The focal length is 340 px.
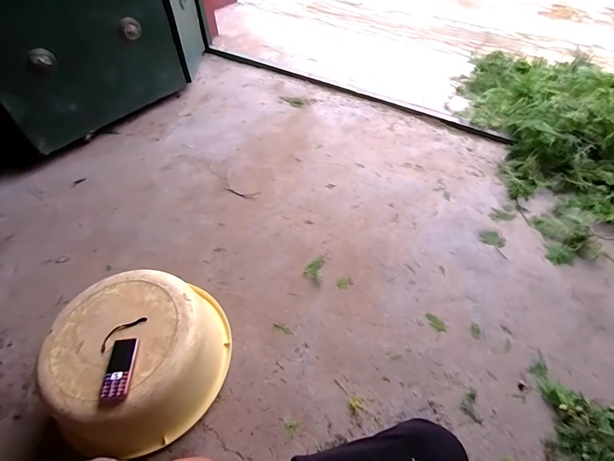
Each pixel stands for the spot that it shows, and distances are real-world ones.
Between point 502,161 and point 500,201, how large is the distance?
21.7 cm

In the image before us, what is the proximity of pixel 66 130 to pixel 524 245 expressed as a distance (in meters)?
1.770

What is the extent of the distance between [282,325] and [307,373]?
0.148 metres

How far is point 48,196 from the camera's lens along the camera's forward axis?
1281 mm

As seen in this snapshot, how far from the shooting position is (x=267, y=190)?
4.174ft

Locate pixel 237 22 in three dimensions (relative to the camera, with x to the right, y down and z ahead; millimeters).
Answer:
(-436, -1298, 2108)

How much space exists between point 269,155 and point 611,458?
132.2 centimetres

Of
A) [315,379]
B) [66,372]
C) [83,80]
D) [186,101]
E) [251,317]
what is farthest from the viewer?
[186,101]

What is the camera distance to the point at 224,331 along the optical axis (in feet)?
3.012

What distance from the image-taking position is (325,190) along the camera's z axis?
4.360 feet

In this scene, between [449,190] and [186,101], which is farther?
[186,101]

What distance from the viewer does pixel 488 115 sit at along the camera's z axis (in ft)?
4.660

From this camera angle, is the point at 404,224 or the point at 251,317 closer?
the point at 251,317

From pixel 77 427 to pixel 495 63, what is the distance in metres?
2.123

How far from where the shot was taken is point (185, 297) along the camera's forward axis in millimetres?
835

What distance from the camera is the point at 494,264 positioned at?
1.100 m

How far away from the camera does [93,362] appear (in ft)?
2.438

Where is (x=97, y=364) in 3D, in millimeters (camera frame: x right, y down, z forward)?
(-460, 295, 739)

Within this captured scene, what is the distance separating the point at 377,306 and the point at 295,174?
0.584m

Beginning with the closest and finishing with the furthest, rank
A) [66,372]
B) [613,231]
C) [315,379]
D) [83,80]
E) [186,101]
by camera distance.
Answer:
[66,372] < [315,379] < [613,231] < [83,80] < [186,101]

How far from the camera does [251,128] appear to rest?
147.9cm

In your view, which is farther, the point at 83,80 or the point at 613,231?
the point at 83,80

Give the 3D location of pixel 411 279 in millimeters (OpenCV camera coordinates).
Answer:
(321, 150, 1033)
